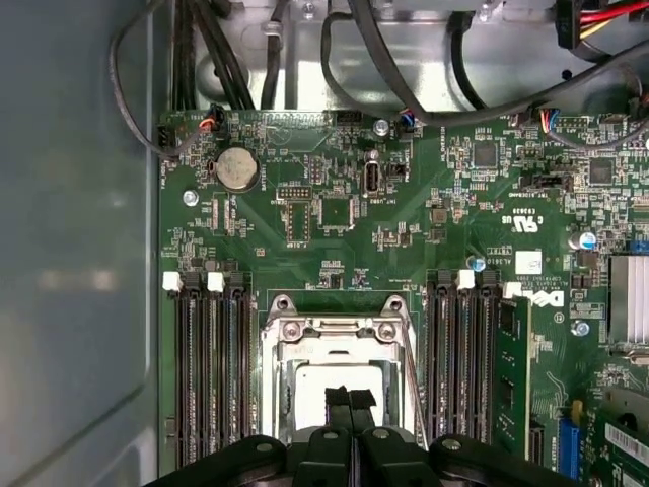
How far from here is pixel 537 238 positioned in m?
0.199

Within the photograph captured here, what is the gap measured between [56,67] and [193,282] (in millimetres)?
95

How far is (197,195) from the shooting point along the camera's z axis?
0.199m

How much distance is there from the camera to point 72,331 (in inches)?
5.40

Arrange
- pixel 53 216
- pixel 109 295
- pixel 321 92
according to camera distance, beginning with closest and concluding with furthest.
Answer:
1. pixel 53 216
2. pixel 109 295
3. pixel 321 92

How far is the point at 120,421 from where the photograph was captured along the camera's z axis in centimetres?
16.8

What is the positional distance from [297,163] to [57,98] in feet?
0.335

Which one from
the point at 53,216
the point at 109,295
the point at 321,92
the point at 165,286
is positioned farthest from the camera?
the point at 321,92

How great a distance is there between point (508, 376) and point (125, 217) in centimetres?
18.6

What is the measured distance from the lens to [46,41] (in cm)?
12.3

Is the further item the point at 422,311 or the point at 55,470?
the point at 422,311

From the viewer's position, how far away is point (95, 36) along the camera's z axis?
149mm

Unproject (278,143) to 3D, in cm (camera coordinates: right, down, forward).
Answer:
(-2.3, -5.2, 20.0)

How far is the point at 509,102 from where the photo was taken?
0.192m

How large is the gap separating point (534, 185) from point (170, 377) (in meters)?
0.203

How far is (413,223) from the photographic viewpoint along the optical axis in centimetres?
19.9

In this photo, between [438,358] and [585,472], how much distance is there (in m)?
0.082

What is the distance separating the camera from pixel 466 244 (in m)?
0.199

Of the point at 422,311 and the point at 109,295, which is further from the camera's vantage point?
the point at 422,311

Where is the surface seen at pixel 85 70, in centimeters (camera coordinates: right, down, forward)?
(-8.6, -6.5, 14.3)

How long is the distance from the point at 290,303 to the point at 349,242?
0.042 m

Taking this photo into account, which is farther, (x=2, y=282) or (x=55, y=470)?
(x=55, y=470)

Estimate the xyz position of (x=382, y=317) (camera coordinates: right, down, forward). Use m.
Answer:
(0.028, 0.033, 0.196)
